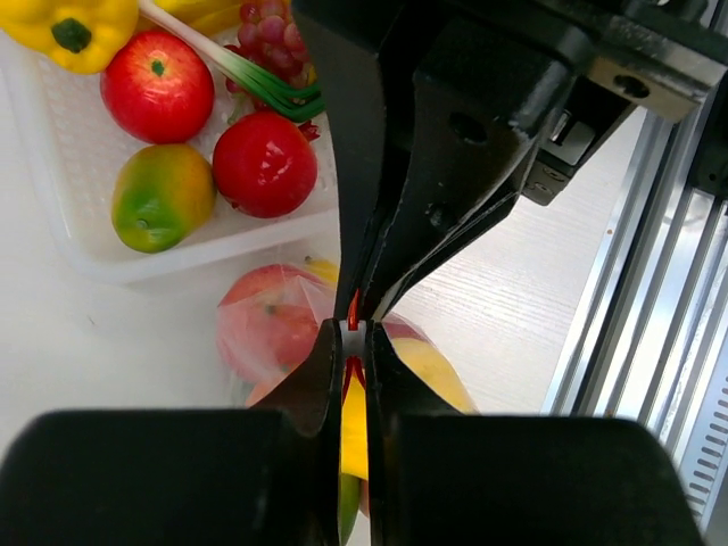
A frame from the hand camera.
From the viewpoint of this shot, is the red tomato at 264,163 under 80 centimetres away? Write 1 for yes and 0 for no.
1
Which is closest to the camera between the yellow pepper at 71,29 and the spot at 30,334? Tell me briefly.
Going with the yellow pepper at 71,29.
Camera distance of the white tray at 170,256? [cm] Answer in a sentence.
That's 28 centimetres.
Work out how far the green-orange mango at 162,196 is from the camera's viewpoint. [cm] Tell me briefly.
Looks like 28 centimetres.
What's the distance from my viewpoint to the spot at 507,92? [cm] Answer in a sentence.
I'd say 7 centimetres.
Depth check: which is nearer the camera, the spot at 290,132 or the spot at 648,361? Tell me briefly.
Going with the spot at 290,132.
